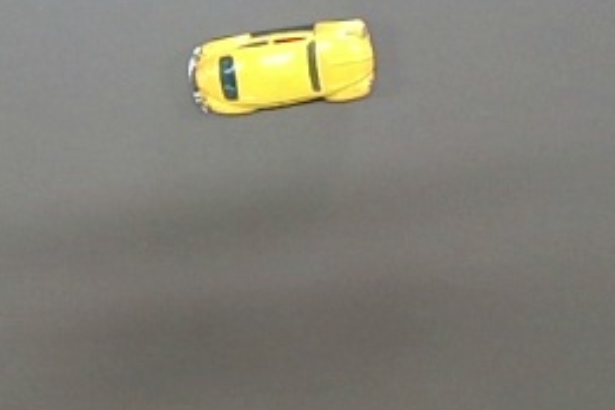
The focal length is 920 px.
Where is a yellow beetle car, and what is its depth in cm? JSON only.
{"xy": [246, 74], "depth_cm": 53.1}
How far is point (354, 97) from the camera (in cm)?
55.8
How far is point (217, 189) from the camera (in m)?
0.570
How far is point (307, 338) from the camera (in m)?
0.580
